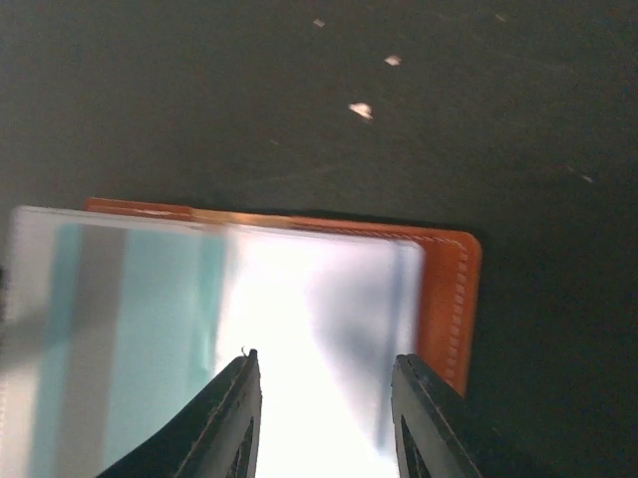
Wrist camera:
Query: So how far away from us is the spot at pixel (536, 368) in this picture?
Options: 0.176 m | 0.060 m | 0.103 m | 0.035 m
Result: 0.103 m
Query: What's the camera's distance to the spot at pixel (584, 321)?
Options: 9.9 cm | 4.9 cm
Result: 9.9 cm
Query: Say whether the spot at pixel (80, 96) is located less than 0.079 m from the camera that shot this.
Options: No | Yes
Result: No
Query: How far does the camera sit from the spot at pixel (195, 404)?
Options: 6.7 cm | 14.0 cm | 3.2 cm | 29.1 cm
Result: 6.7 cm
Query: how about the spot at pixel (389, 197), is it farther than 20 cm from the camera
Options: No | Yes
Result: No
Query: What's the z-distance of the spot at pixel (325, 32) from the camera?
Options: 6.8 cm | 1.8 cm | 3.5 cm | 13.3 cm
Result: 13.3 cm
